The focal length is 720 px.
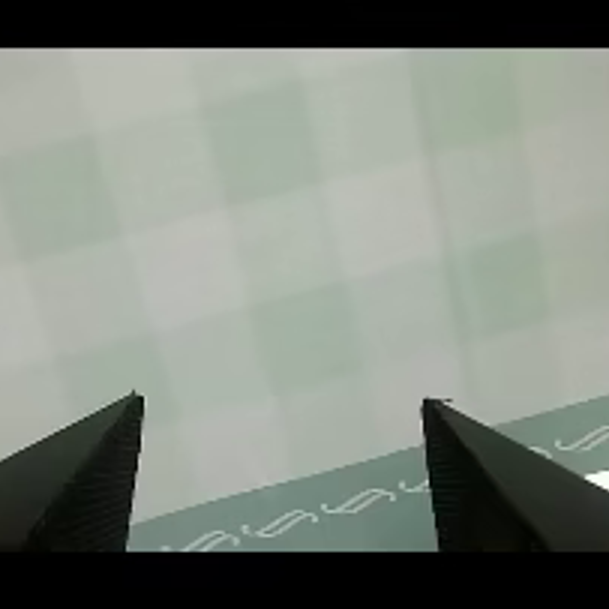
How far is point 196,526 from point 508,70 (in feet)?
0.720

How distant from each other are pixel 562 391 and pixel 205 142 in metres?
0.179

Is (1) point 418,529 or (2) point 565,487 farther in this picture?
(1) point 418,529

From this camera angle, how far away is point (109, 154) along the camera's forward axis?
0.260 m

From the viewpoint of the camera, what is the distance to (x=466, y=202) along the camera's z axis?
279mm

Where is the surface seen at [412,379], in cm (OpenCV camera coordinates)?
(4.4, 3.1, 29.7)

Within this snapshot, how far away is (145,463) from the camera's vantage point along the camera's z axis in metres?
0.293

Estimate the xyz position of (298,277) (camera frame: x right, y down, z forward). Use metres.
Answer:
(-0.002, -0.010, 0.280)

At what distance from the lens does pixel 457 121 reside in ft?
0.884

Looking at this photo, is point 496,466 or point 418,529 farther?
point 418,529

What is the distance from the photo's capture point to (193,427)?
29.2 centimetres

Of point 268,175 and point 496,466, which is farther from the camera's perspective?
point 268,175

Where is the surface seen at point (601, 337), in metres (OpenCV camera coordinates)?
(0.123, 0.014, 0.301)

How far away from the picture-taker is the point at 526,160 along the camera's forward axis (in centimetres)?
27.6

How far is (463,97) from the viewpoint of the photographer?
0.267m

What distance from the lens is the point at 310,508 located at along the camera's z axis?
0.306m

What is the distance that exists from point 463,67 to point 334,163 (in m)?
0.058

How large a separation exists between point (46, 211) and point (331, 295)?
111 millimetres

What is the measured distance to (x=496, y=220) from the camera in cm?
28.2

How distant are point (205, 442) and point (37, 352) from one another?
7.5 centimetres

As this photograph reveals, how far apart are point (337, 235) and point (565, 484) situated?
7.88 inches
